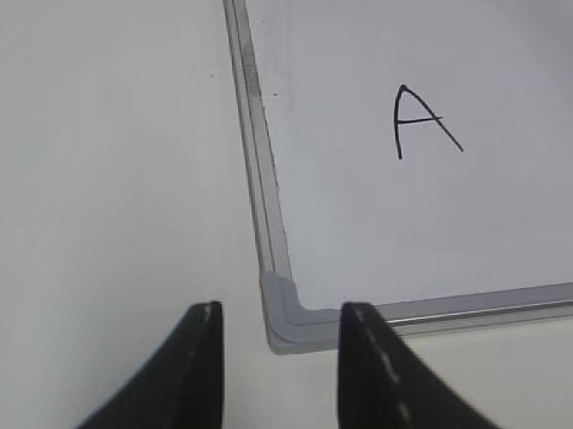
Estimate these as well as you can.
Depth reading at pixel <113, 422>?
around 3.1in

Tell me the distance from the viewpoint to pixel <387, 81>.
around 19.0in

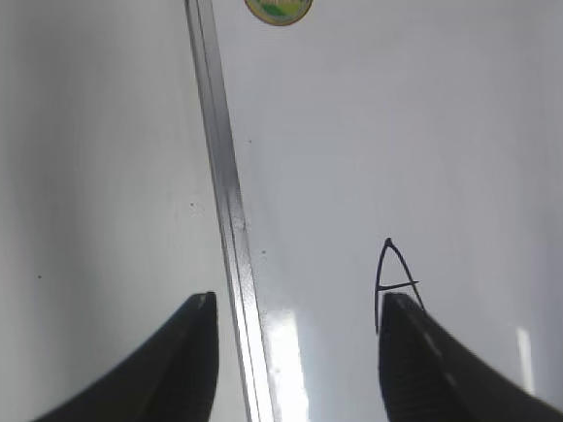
Depth reading at pixel <38, 405>?
around 13.8in

Tell me the distance from the viewpoint to pixel <352, 248>.
around 15.3in

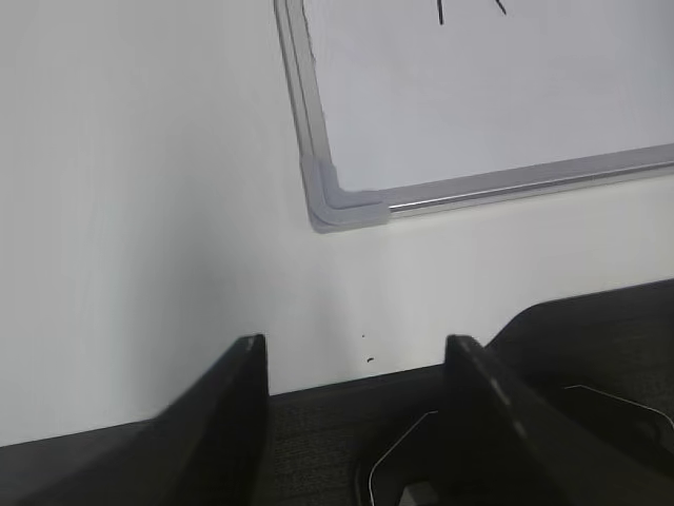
Depth reading at pixel <565, 449>?
around 2.9in

Tell me the distance from the viewpoint to pixel <117, 259>.
around 12.5in

